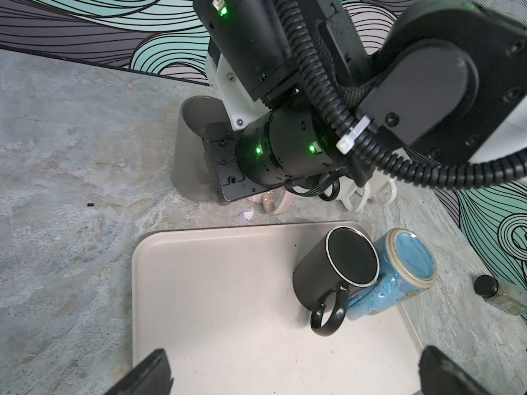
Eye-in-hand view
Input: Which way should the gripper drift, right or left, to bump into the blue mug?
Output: right
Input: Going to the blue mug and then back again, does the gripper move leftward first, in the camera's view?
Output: no
